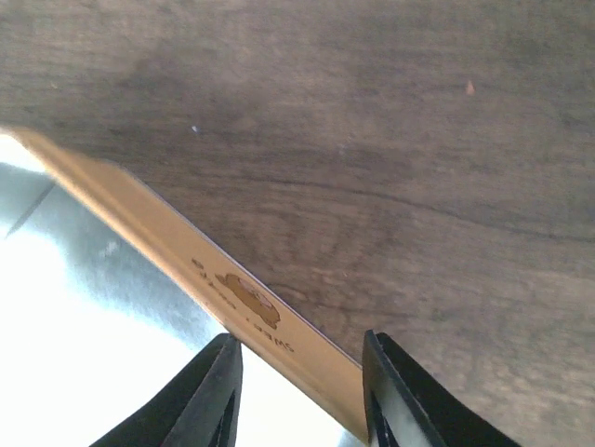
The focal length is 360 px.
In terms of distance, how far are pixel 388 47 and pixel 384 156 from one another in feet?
0.146

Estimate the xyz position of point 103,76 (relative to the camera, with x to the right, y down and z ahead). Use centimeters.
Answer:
(-7.9, -6.1, 14.9)

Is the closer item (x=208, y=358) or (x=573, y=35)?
(x=208, y=358)

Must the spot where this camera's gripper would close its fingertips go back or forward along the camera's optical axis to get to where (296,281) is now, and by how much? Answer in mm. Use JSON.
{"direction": "forward", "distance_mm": 50}

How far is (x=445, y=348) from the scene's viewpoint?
14.3cm

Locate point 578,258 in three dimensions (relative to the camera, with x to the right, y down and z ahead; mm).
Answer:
(112, 14, 142)

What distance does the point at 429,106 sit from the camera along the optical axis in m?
0.145

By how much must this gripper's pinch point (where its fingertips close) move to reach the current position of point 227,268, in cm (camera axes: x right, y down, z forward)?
(-2.6, -1.8, 3.3)

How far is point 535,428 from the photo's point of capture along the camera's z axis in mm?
141

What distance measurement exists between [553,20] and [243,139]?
134mm

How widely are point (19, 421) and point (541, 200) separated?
226 mm

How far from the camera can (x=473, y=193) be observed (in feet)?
0.472

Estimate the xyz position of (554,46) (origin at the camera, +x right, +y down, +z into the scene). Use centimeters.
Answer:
(10.4, -7.1, 14.4)

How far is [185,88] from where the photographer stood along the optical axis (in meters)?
0.148

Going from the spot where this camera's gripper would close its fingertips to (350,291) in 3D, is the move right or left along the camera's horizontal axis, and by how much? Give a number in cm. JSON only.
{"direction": "right", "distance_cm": 2.0}

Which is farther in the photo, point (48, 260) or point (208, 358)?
point (48, 260)

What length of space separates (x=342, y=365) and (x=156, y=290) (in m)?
0.078

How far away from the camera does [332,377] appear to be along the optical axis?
0.108 m

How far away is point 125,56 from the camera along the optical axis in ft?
0.488

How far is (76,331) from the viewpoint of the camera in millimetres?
145

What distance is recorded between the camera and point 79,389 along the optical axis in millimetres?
145

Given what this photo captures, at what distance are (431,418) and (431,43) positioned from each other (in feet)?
0.464

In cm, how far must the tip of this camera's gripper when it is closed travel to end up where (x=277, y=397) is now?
5.9

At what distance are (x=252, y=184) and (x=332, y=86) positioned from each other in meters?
0.051

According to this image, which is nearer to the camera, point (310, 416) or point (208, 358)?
point (208, 358)
